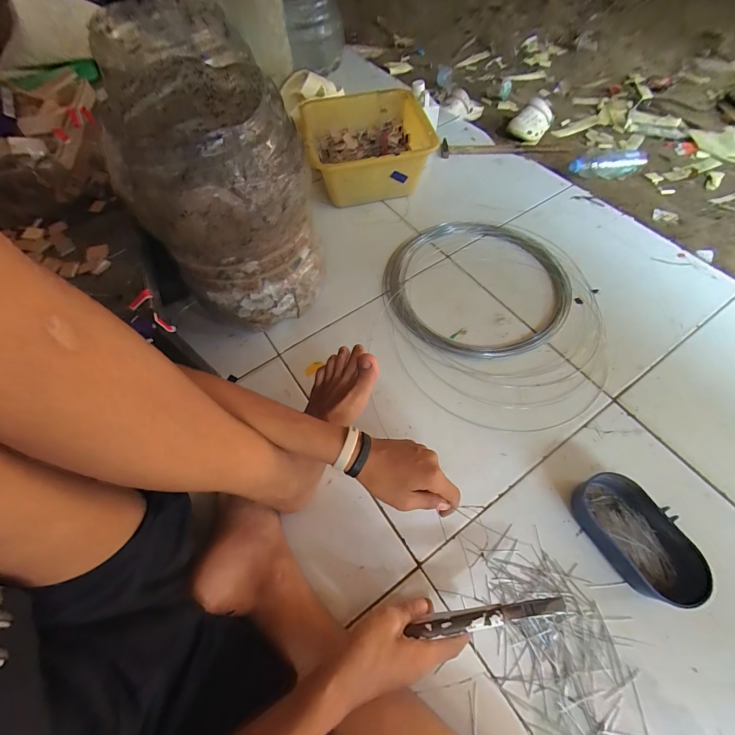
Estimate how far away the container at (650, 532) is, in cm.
43.0
